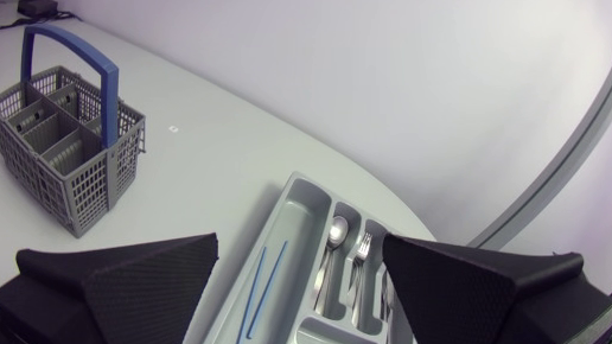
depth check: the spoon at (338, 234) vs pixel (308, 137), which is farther pixel (308, 137)
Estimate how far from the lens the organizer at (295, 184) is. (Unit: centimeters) 47
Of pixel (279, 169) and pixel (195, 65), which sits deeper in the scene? pixel (195, 65)
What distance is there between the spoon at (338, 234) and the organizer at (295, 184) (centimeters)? 12
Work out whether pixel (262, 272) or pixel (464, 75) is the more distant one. pixel (464, 75)
